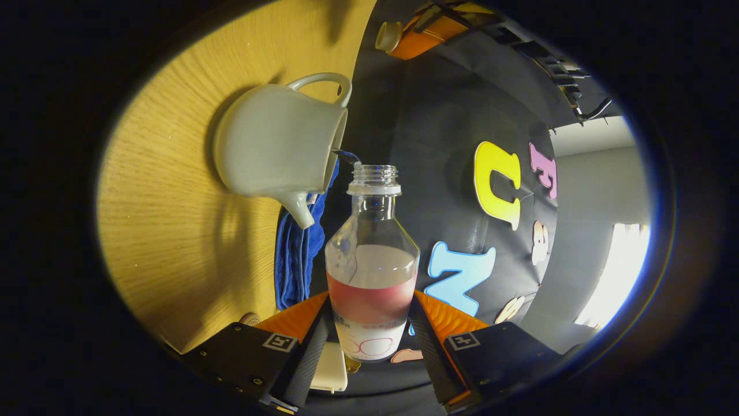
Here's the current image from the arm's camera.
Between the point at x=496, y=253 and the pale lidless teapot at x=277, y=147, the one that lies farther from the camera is the point at x=496, y=253.
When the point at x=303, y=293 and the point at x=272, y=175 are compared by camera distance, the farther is the point at x=303, y=293.
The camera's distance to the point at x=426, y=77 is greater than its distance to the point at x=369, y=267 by 44.8 centimetres.
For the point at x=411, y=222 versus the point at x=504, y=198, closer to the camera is the point at x=411, y=222.
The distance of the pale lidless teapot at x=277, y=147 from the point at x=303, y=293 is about 25.7 centimetres.
